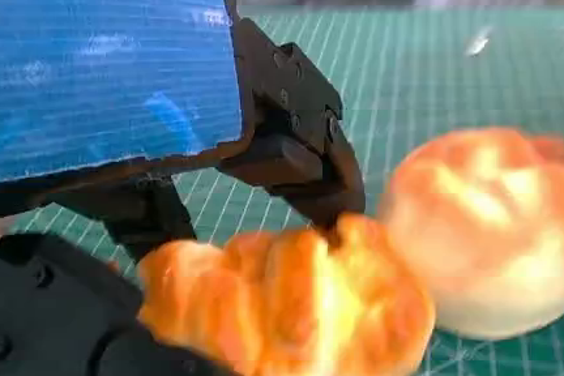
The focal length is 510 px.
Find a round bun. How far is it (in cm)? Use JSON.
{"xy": [501, 229], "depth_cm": 14.2}
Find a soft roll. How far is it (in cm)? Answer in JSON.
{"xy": [266, 333], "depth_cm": 12.7}
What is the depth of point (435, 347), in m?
0.16
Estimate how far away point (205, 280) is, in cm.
13.4
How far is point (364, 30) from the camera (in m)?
0.34
